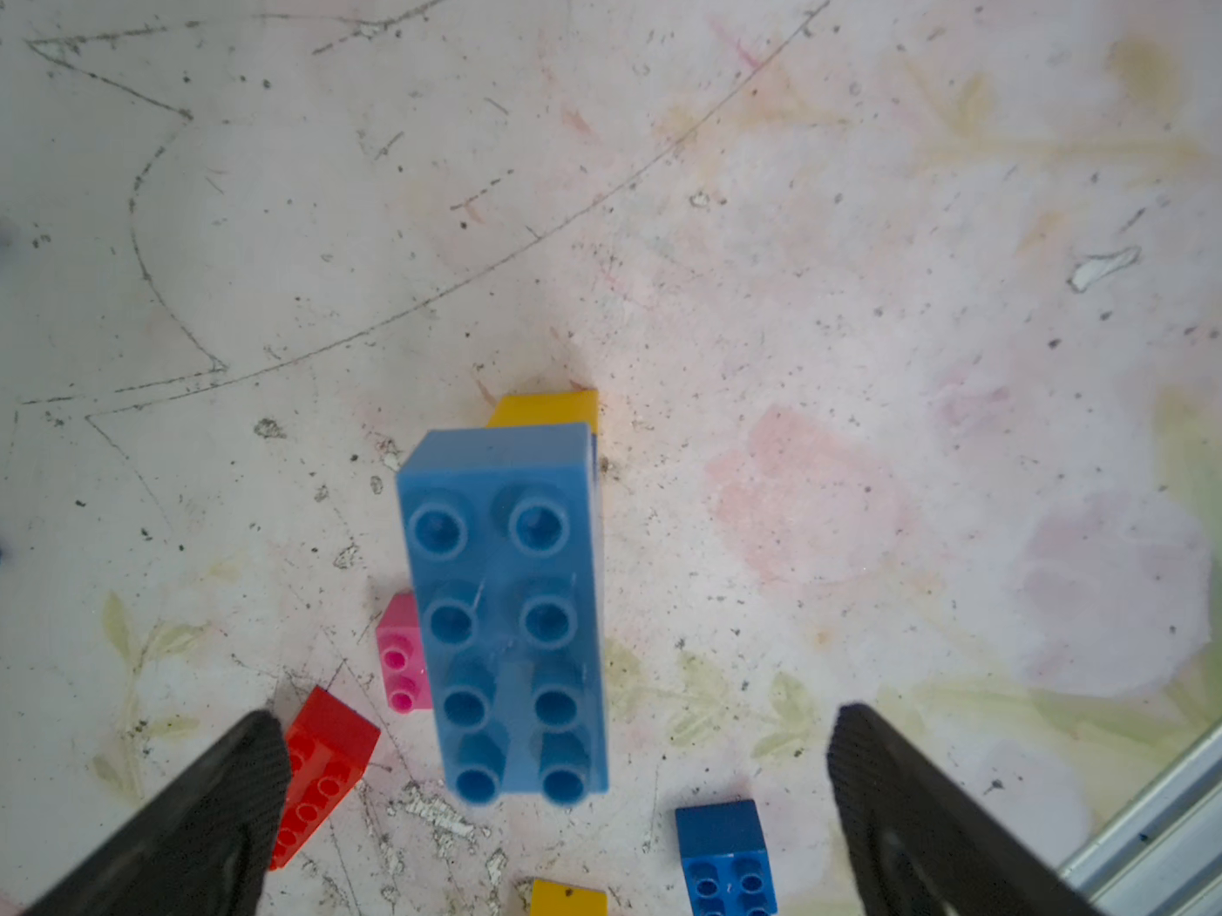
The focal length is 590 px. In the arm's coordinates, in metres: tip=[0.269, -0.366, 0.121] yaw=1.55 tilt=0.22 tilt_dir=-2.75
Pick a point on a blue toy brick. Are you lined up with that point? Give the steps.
Blue toy brick: pixel (503, 608)
Spot straight below the gripper: (561, 717)
Error right in the image: about -0.010 m
Error up in the image: about 0.018 m
Image right, in the arm's axes = (cos(yaw), sin(yaw)) = (cos(1.55), sin(1.55)) = (0.021, 1.000)
Image up, in the arm's axes = (-sin(yaw), cos(yaw)) = (-1.000, 0.021)
Move = error right * image right + error up * image up = -0.010 * (0.021, 1.000) + 0.018 * (-1.000, 0.021) = (-0.018, -0.010) m
New position = tip + move = (0.269, -0.366) + (-0.018, -0.010) = (0.251, -0.376) m
Length of the move = sqrt((-0.018)^2 + (-0.010)^2) = 0.021 m
Lined up (within 0.02 m)? 0.021 >= 0.02, so no
